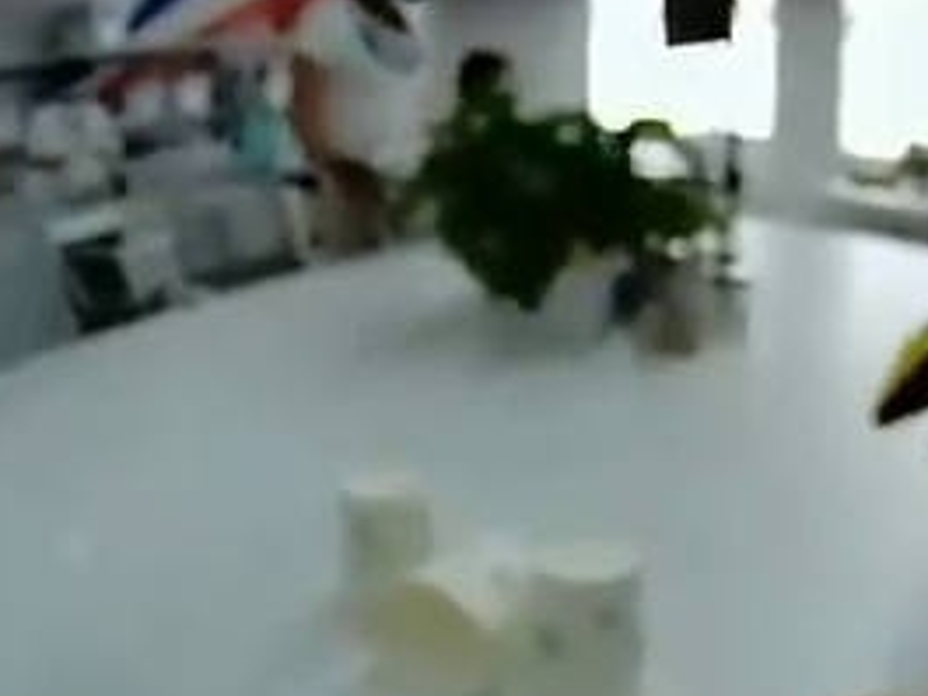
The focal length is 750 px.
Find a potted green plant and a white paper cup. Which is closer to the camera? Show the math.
Potted green plant: pixel (527, 197), depth ≈ 75.5 cm
White paper cup: pixel (386, 505), depth ≈ 40.0 cm
Compare the depths: 40.0 < 75.5
Answer: white paper cup
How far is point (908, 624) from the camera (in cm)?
40.2
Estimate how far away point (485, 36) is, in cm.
579.6
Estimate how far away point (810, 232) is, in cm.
175.1
